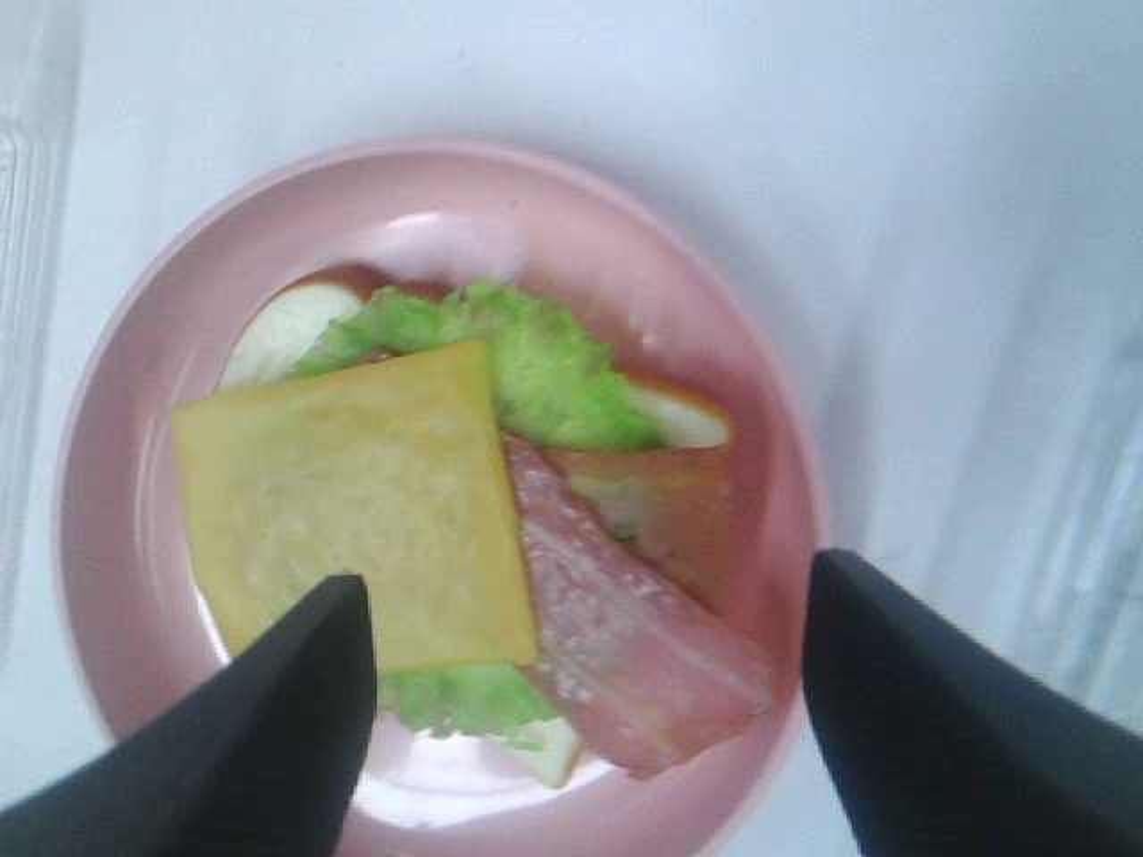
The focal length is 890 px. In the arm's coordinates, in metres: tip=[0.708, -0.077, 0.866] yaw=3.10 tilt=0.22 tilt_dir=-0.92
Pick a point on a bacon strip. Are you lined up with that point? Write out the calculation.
Bacon strip: pixel (656, 682)
Spot straight below the gripper: (620, 446)
Error right in the picture ≈ 0.011 m
Error up in the picture ≈ -0.058 m
Picture right, in the arm's axes = (cos(yaw), sin(yaw)) = (cos(3.10), sin(3.10)) = (-0.999, 0.042)
Picture up, in the arm's axes = (-sin(yaw), cos(yaw)) = (-0.042, -0.999)
Move = error right × picture right + error up × picture up = 0.011 × (-0.999, 0.042) + (-0.058) × (-0.042, -0.999) = (-0.009, 0.058) m
Goal = tip + move = (0.708, -0.077) + (-0.009, 0.058) = (0.699, -0.019) m
Length of the move = √((-0.009)² + 0.058²) = 0.059 m
Lined up (within 0.02 m)? 0.059 ≥ 0.02, so no
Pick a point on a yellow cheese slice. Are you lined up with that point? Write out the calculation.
Yellow cheese slice: pixel (367, 472)
Spot straight below the gripper: (620, 446)
Error right in the picture ≈ -0.064 m
Error up in the picture ≈ -0.010 m
Picture right, in the arm's axes = (cos(yaw), sin(yaw)) = (cos(3.10), sin(3.10)) = (-0.999, 0.042)
Picture up, in the arm's axes = (-sin(yaw), cos(yaw)) = (-0.042, -0.999)
Move = error right × picture right + error up × picture up = -0.064 × (-0.999, 0.042) + (-0.010) × (-0.042, -0.999) = (0.064, 0.007) m
Goal = tip + move = (0.708, -0.077) + (0.064, 0.007) = (0.772, -0.070) m
Length of the move = √(0.064² + 0.007²) = 0.064 m
Lined up (within 0.02 m)? 0.064 ≥ 0.02, so no
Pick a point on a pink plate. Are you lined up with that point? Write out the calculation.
Pink plate: pixel (431, 209)
Spot straight below the gripper: (620, 446)
Error right in the picture ≈ -0.055 m
Error up in the picture ≈ 0.057 m
Picture right, in the arm's axes = (cos(yaw), sin(yaw)) = (cos(3.10), sin(3.10)) = (-0.999, 0.042)
Picture up, in the arm's axes = (-sin(yaw), cos(yaw)) = (-0.042, -0.999)
Move = error right × picture right + error up × picture up = -0.055 × (-0.999, 0.042) + 0.057 × (-0.042, -0.999) = (0.053, -0.059) m
Goal = tip + move = (0.708, -0.077) + (0.053, -0.059) = (0.761, -0.136) m
Length of the move = √(0.053² + (-0.059)²) = 0.079 m
Lined up (within 0.02 m)? 0.079 ≥ 0.02, so no
